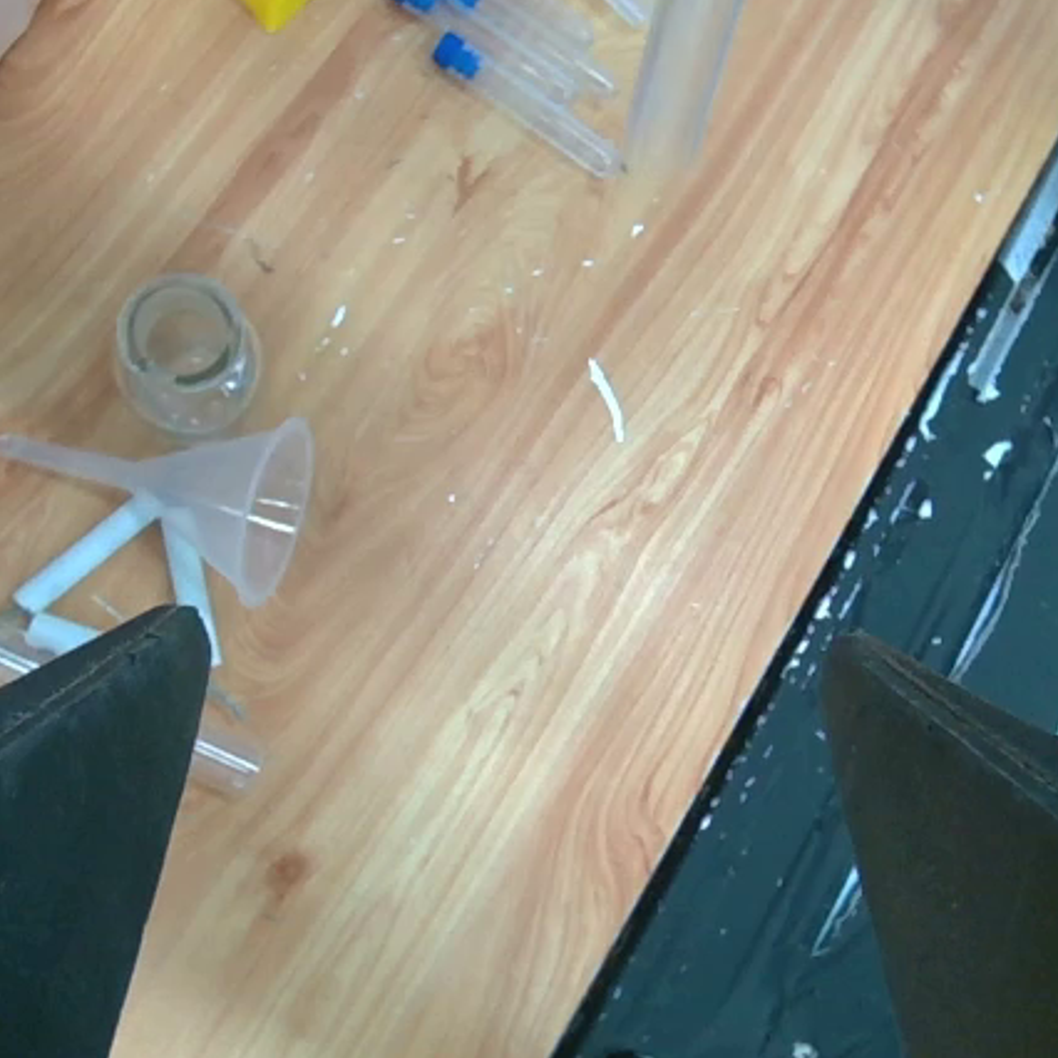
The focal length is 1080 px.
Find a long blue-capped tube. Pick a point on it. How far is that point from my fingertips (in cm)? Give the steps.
Where the fingertips would meet: at (508, 641), depth ~ 14.9 cm
Long blue-capped tube: at (505, 88), depth ~ 42.3 cm
Ahead = object depth - fingertip depth = 42.3 - 14.9 = 27.4 cm
Right of the fingertips ~ -0.2 cm
Down from the fingertips ~ -18.4 cm
Straight-line distance = sqrt(ahead**2 + right**2 + down**2) = sqrt(27.4**2 + (-0.2)**2 + (-18.4)**2) = 33.0 cm
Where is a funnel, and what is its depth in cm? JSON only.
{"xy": [227, 485], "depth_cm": 35.2}
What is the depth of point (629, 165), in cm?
43.3
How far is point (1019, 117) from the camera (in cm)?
48.3
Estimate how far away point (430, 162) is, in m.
0.412
